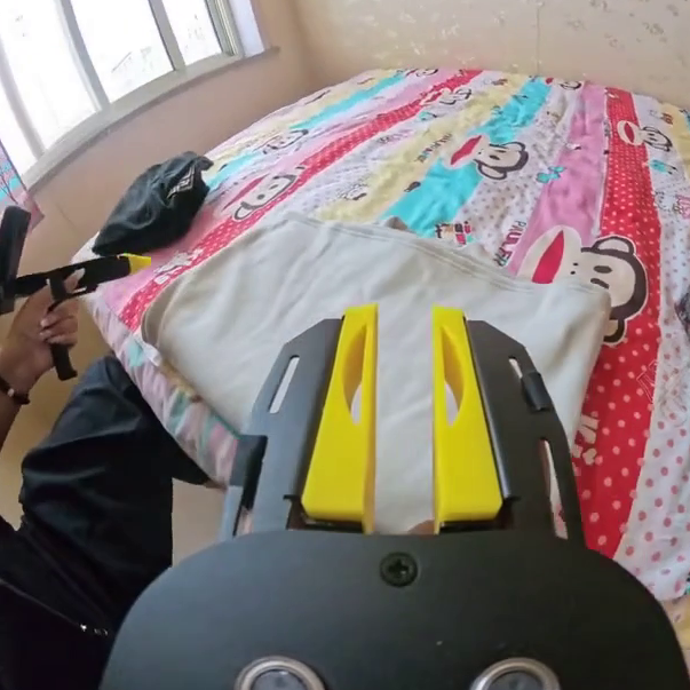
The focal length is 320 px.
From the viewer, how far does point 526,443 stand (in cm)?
6.6

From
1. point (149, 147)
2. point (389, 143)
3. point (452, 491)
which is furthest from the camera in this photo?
point (149, 147)

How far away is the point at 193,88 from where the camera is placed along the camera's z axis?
116.1 centimetres

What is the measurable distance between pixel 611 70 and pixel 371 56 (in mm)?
1182

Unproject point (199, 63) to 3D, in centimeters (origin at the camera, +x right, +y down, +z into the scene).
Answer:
(-85.5, -145.5, 123.5)

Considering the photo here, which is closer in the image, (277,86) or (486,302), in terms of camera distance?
(486,302)

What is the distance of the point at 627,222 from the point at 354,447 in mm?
552

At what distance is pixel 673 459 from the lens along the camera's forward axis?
17.6 cm

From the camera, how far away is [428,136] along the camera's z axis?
2.101ft

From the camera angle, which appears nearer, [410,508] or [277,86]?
[410,508]

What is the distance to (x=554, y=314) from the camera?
274 millimetres

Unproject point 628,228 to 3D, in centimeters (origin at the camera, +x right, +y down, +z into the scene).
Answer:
(42.2, -17.4, 33.8)

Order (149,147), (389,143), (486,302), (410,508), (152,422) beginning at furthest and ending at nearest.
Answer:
1. (149,147)
2. (389,143)
3. (152,422)
4. (486,302)
5. (410,508)

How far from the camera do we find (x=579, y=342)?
24.1 centimetres

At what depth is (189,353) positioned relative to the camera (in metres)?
0.40

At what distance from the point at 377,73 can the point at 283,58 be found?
0.57 metres

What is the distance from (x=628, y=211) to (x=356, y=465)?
592 millimetres

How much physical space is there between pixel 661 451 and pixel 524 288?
22.4cm

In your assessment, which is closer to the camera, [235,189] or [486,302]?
[486,302]

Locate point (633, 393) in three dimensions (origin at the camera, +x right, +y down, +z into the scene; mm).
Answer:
(275, 52, 227)

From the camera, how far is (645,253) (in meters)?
0.31

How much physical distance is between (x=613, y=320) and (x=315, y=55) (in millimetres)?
2068

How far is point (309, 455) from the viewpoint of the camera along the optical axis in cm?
7.3
